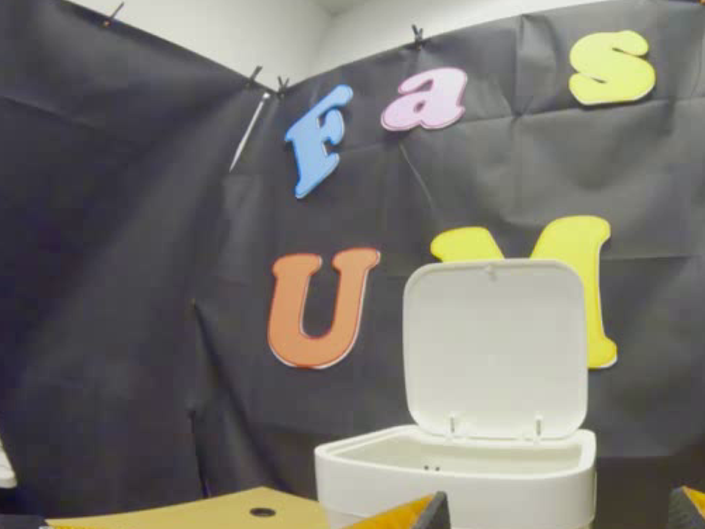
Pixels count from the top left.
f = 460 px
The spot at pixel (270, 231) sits 1249 mm from the camera.
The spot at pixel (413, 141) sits 1036 mm from the camera.
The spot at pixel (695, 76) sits 639 mm from the camera.
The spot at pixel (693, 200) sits 590 mm from the camera.
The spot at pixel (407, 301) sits 472 mm from the camera.
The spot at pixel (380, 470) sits 274 mm from the camera.
